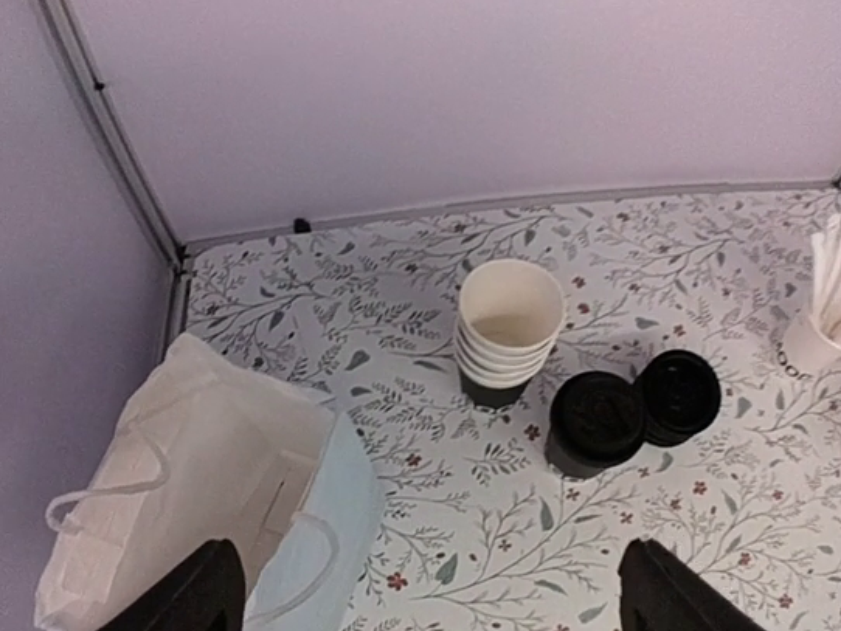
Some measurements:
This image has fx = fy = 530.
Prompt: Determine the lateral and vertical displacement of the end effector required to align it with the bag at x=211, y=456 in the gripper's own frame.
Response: Left: 0.174 meters, down: 0.187 meters.

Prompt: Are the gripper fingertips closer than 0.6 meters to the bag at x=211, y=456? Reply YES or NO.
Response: YES.

